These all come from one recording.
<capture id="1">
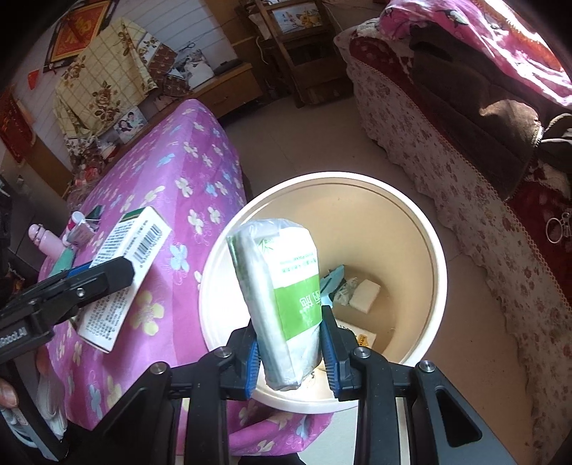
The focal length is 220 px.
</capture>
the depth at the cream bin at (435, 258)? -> approx. 16.8 cm
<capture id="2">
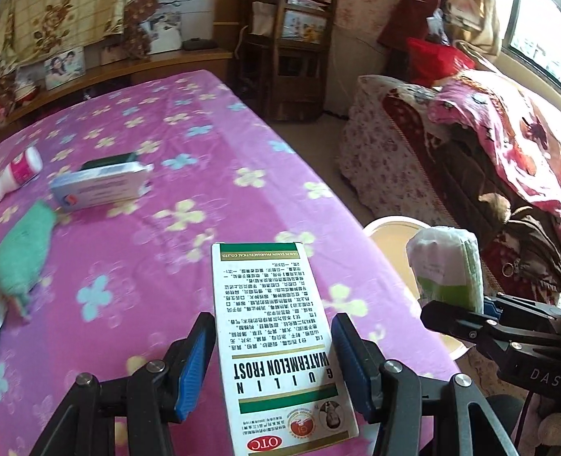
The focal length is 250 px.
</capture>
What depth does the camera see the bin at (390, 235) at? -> approx. 43.1 cm
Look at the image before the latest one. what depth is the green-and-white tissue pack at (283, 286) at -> approx. 9.0 cm
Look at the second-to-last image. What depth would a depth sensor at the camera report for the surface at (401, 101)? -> approx. 38.6 cm
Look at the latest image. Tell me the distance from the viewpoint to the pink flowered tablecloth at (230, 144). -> approx. 33.8 cm
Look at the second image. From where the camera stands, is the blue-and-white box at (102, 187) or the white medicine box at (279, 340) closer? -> the white medicine box
